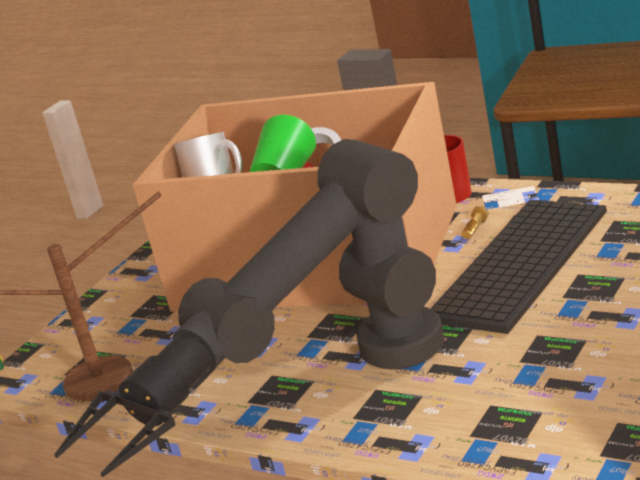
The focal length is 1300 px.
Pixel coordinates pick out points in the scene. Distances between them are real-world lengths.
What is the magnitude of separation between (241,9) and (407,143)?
4.242 metres

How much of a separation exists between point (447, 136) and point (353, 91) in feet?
0.637

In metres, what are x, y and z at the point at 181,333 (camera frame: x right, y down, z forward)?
(-0.176, 0.119, 1.657)

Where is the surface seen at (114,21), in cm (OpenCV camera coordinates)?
(-98.8, -105.1, 625.8)

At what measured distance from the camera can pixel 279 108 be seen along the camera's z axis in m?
2.125

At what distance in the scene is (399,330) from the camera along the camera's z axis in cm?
173.6

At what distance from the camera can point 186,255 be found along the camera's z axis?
195.9cm

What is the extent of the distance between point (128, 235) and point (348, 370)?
2339 mm

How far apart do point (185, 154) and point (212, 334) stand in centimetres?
43.1

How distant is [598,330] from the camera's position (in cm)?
172.2

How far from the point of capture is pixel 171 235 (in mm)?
1949

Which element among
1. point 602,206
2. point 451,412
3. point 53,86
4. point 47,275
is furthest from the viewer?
point 53,86

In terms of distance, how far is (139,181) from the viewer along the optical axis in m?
1.929

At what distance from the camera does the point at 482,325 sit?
5.820ft

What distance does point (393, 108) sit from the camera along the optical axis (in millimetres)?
2070

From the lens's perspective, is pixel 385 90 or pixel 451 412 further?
pixel 385 90

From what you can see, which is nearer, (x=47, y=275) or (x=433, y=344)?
(x=433, y=344)
